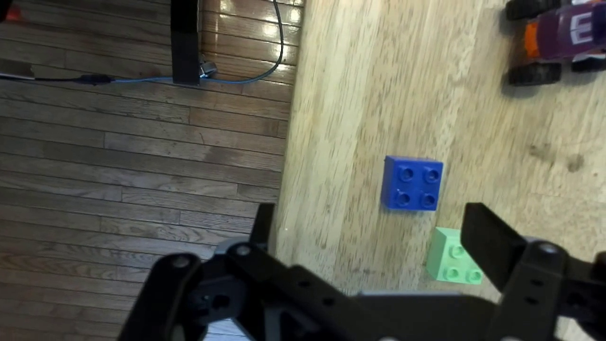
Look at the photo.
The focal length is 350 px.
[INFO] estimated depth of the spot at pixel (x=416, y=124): 0.232 m
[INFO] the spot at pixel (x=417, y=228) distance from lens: 0.247 m
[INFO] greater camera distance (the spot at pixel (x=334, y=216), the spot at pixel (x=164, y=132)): the spot at pixel (x=164, y=132)
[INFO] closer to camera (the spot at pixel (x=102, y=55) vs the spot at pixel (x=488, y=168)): the spot at pixel (x=488, y=168)
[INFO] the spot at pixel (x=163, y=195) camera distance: 1.186 m
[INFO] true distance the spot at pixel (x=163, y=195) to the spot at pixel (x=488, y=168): 1.129 m
